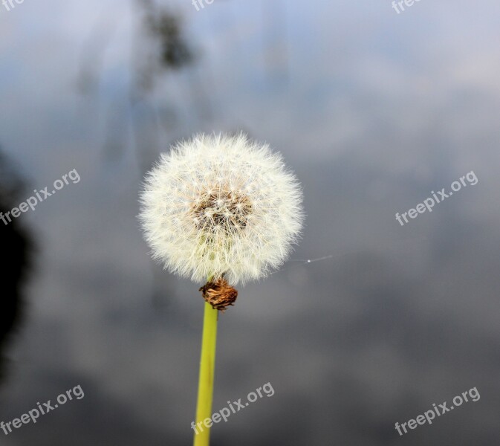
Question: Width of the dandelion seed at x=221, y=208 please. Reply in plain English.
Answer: Around 4.6 cm across.

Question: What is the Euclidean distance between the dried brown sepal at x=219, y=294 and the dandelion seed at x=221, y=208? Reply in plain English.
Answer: The distance is about 2.6 cm.

